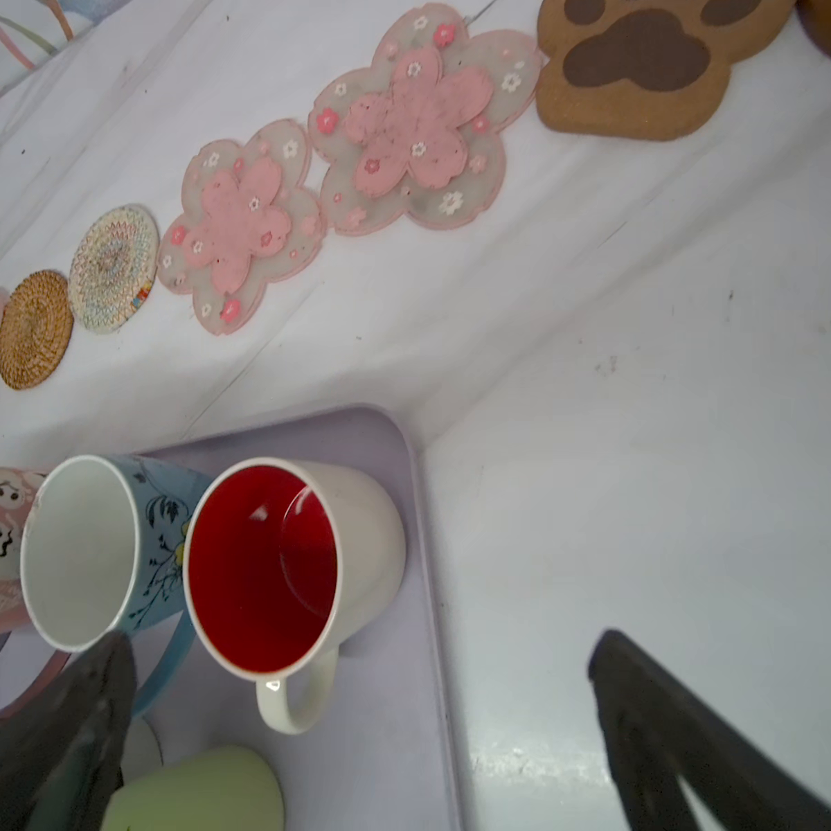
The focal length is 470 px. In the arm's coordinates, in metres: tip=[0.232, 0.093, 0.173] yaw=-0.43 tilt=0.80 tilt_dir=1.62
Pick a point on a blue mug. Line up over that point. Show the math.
Blue mug: at (73, 575)
Going straight down, the gripper lands at: (487, 565)
Offset right in the picture ~ -0.194 m
Offset up in the picture ~ -0.004 m
Picture right, in the arm's axes = (cos(yaw), sin(yaw)) = (cos(-0.43), sin(-0.43)) = (0.909, -0.417)
Picture up, in the arm's axes = (-sin(yaw), cos(yaw)) = (0.417, 0.909)
Move = offset right * picture right + offset up * picture up = -0.194 * (0.909, -0.417) + (-0.004) * (0.417, 0.909) = (-0.178, 0.077) m
New position = tip + move = (0.232, 0.093) + (-0.178, 0.077) = (0.054, 0.170) m
Length of the move = sqrt((-0.178)**2 + 0.077**2) = 0.194 m
Lined up before the move (within 0.02 m)? 0.194 >= 0.02, so no
